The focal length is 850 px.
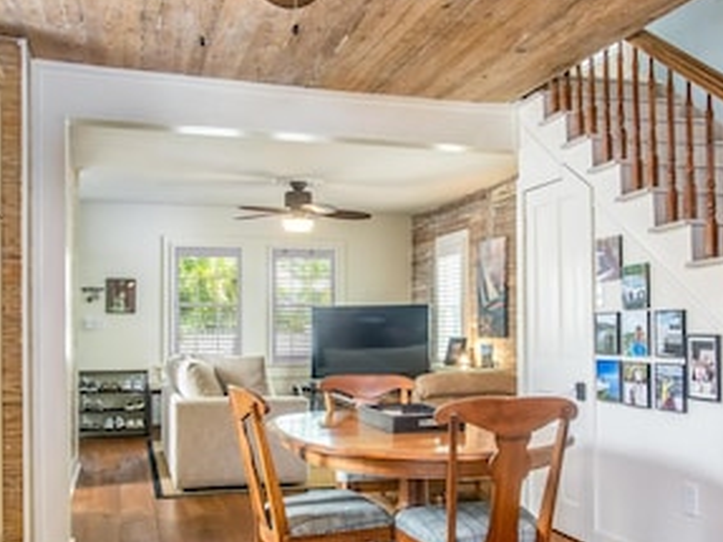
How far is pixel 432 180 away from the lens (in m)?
7.96

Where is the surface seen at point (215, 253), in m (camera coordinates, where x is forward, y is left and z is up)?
(9.85, 1.63, 0.18)

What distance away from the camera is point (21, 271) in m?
4.22

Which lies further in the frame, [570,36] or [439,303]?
[439,303]

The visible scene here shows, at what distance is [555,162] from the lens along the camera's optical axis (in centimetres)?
456

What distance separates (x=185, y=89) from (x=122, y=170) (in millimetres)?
3340

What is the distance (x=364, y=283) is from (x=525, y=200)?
5.38 metres

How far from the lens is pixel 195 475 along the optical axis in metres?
5.93

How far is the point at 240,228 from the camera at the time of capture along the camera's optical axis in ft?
32.4

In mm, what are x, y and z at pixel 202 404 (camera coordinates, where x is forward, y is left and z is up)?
(5943, 1091, -939)

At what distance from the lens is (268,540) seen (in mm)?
3142

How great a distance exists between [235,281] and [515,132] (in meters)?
5.32

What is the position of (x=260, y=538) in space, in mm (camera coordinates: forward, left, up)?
(3212, 381, -1026)

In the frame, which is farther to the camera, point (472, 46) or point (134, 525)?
point (134, 525)

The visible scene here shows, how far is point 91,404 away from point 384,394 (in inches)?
213

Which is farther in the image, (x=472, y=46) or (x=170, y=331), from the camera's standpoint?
(x=170, y=331)

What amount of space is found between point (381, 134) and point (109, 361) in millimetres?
5533

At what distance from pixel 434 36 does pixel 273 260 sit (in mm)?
6214

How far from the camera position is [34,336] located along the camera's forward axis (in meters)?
4.28

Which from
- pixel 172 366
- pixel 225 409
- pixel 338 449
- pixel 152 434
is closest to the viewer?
pixel 338 449

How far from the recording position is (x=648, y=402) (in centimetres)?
371

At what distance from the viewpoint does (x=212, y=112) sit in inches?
186

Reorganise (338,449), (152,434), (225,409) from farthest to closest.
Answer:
1. (152,434)
2. (225,409)
3. (338,449)
